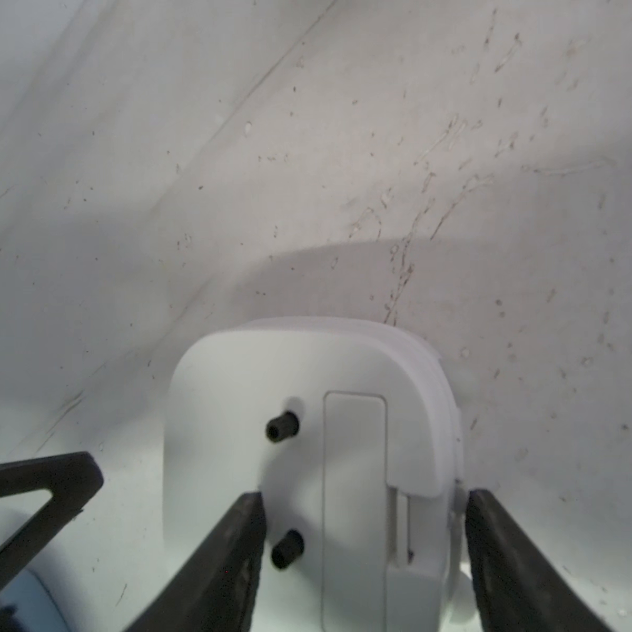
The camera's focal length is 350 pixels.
[request] What's the distance from the claw tips to the long rectangular battery cover at <355, 464> in centimetres?
[reply] About 1.4 centimeters from the long rectangular battery cover at <355, 464>.
